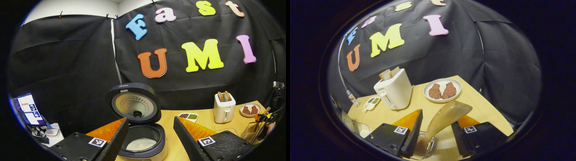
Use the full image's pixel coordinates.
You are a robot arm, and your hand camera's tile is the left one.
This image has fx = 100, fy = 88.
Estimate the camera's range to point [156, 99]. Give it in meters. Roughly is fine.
~0.32 meters
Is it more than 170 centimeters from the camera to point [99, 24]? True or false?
false
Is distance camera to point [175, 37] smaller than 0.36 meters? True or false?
false
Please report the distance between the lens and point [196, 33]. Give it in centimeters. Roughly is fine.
~63 centimeters
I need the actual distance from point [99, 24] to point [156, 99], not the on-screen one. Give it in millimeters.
~1235 millimeters
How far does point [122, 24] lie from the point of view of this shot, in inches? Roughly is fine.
~40 inches
